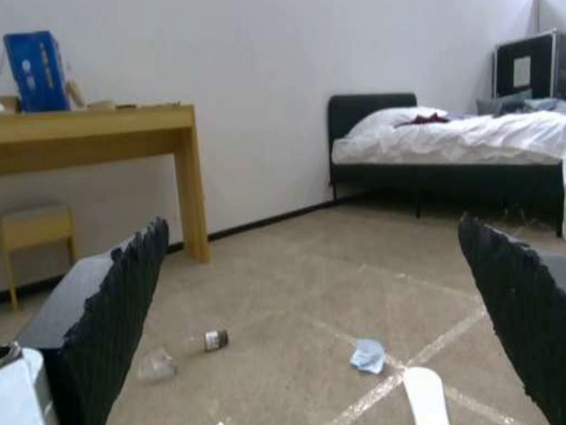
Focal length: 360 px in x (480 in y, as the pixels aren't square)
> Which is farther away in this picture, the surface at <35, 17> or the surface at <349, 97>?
The surface at <349, 97>
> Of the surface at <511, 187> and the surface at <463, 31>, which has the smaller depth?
The surface at <511, 187>
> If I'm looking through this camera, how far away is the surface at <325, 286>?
1.78 m
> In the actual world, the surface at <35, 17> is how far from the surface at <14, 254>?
1.04 m
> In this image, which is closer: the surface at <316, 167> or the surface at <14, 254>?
The surface at <14, 254>
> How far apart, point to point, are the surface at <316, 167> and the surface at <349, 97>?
0.67 m
